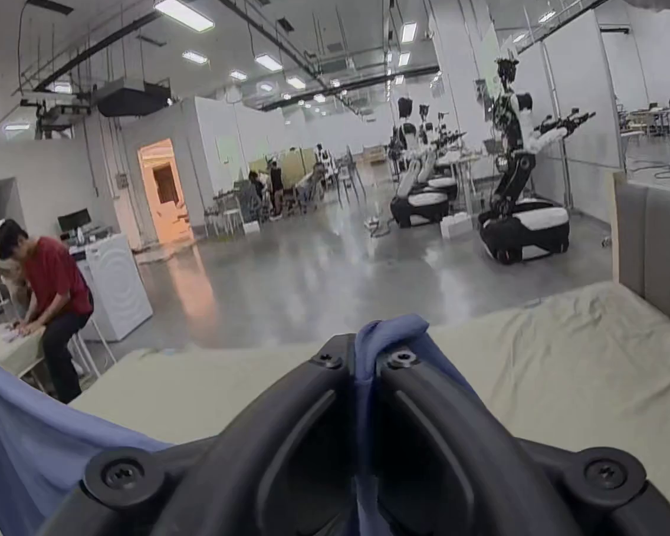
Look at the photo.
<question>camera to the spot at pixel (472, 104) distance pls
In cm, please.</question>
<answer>514 centimeters</answer>
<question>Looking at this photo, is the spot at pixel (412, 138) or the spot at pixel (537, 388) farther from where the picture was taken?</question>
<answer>The spot at pixel (412, 138)</answer>
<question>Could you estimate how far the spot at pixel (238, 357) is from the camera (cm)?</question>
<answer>120 centimeters</answer>
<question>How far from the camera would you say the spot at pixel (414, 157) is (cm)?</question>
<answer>378 centimeters</answer>
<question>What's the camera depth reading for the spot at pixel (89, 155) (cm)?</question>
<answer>638 centimeters</answer>
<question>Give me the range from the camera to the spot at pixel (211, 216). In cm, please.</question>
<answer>688 centimeters</answer>
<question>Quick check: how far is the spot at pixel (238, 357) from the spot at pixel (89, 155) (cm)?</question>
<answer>807 centimeters</answer>
